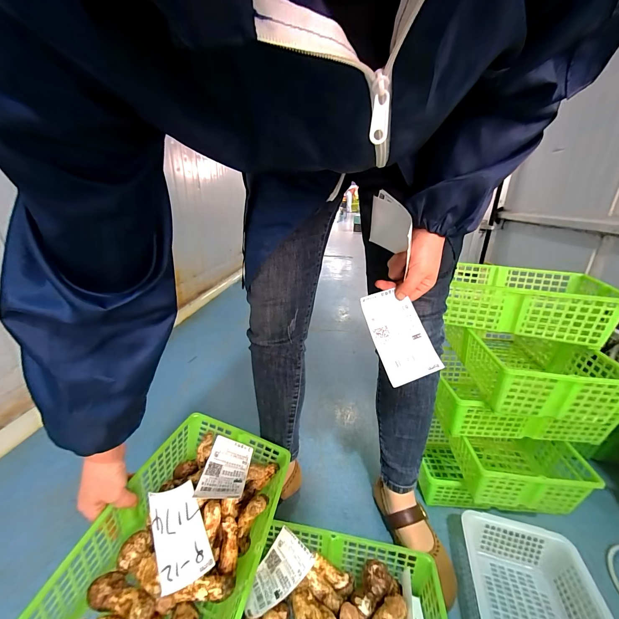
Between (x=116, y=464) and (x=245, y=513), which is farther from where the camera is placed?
(x=245, y=513)

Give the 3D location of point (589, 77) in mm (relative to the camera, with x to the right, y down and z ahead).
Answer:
(269, -223, 272)

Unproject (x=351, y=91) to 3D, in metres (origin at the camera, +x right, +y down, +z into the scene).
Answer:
(0.026, -0.137, 0.178)

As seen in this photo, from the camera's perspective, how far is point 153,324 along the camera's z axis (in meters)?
0.342

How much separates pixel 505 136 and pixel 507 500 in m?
0.628

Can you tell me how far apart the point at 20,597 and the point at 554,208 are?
104.79 inches

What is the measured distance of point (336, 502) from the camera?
671 mm

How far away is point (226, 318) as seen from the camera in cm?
245.5

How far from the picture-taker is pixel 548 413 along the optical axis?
0.492 meters

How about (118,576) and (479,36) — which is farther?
(118,576)

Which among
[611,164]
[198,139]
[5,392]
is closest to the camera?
[198,139]

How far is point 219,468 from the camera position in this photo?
0.520 m

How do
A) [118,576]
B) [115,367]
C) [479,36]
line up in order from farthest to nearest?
[118,576], [115,367], [479,36]

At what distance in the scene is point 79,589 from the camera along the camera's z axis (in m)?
0.372

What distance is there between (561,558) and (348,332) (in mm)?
1292

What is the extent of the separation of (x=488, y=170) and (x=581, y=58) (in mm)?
107

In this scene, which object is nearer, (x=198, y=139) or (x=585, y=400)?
(x=198, y=139)

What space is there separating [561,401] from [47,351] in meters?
0.723

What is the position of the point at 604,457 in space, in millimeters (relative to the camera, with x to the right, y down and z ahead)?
(788, 395, 758)

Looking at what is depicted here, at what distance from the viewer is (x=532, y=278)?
0.695 m

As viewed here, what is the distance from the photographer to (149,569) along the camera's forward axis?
39.4 centimetres

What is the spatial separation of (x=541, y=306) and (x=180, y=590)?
0.738 meters

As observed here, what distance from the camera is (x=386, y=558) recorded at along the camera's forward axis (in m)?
0.498
